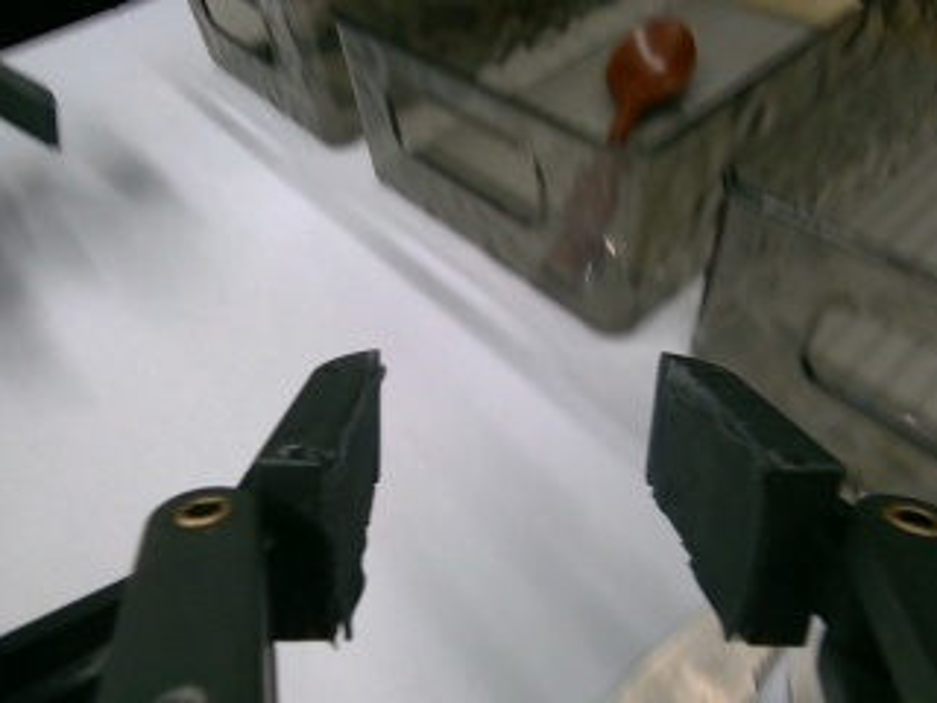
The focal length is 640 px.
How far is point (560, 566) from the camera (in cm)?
17.6
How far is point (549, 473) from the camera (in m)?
0.194
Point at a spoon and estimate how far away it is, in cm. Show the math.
Location: (648, 68)
Endpoints: (616, 52), (665, 102)
Apparent span = √((665 - 616)² + (102 - 52)²) = 70 px
True span ≈ 3.5 cm
Depth = focal length × true span / apparent span = 640 × 3.5 / 70 = 32.0 cm
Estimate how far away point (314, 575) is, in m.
0.072
